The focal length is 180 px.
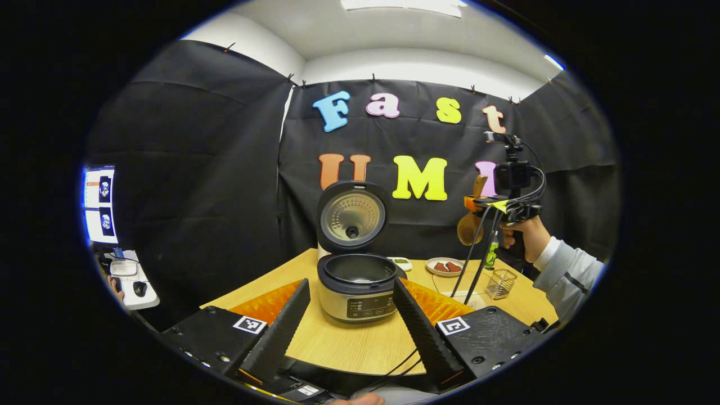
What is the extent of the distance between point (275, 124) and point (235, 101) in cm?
33.6

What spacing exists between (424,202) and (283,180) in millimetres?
840

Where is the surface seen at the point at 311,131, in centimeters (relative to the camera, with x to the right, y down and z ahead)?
(-30.0, -52.7, 102.3)

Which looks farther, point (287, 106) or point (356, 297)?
point (287, 106)

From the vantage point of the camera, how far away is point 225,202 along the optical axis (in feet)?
2.32

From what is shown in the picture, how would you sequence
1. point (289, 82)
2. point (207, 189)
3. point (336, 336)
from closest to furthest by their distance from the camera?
point (336, 336) < point (207, 189) < point (289, 82)

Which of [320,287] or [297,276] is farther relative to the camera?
[297,276]

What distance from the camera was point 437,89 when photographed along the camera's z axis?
0.90 meters

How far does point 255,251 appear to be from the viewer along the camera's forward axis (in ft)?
2.83

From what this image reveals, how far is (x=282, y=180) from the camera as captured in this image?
3.345 ft

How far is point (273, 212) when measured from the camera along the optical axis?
98.2 centimetres

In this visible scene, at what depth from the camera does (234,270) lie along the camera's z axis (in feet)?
2.39

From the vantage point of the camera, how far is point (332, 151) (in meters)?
1.01

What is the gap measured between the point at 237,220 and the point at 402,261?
85.7 centimetres

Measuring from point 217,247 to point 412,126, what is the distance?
1.30 m

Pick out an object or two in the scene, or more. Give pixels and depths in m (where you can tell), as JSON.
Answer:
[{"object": "holder", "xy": [500, 283], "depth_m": 0.381}, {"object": "opened rice cooker", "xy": [356, 280]}]

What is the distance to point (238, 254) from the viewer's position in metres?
0.76

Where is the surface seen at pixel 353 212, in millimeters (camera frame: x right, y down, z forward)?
(-15, 26, 508)
